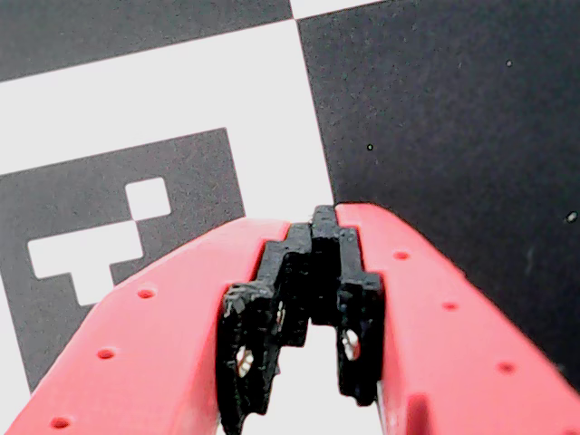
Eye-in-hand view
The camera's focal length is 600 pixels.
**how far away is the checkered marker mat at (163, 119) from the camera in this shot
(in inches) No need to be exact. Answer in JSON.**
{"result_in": 5}

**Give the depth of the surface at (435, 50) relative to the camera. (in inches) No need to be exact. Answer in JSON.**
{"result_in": 5}

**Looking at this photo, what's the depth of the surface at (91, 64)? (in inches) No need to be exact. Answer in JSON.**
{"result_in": 5}

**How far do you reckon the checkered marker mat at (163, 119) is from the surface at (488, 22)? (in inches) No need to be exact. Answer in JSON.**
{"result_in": 3}

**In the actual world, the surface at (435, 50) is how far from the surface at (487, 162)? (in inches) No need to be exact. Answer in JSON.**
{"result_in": 1}

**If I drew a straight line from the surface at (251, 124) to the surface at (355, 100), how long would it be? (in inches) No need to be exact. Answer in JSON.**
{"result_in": 1}

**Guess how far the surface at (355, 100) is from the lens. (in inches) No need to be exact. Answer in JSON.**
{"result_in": 5}

